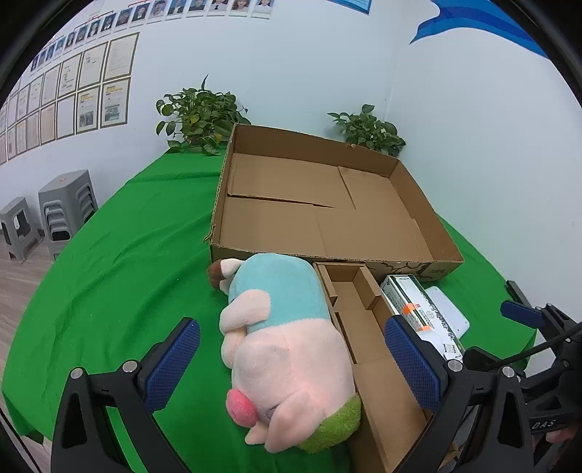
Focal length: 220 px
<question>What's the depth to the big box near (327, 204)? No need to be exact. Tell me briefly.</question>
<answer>That's 51 cm.</answer>
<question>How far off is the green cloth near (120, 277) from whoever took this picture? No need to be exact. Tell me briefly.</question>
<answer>Approximately 31 cm.</answer>
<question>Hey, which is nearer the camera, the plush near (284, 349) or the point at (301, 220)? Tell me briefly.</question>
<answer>The plush near (284, 349) is in front.</answer>
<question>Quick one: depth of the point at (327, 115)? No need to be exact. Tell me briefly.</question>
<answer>It's 126 cm away.</answer>
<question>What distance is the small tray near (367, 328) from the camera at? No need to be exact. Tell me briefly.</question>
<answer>29 cm.</answer>
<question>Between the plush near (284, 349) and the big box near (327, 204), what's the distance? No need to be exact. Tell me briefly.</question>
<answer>I get 41 cm.</answer>
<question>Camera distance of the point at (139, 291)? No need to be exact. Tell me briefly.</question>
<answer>About 31 cm.</answer>
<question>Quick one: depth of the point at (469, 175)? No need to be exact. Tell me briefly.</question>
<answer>It's 71 cm away.</answer>
